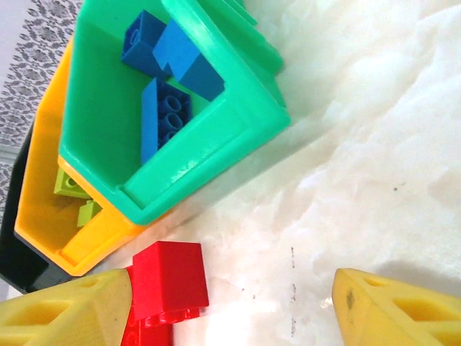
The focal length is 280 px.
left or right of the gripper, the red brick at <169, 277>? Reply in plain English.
With respect to the fingers, the red brick at <169, 277> is located on the left.
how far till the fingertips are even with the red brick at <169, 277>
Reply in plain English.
The approach depth from the fingertips to the red brick at <169, 277> is about 4.8 cm.
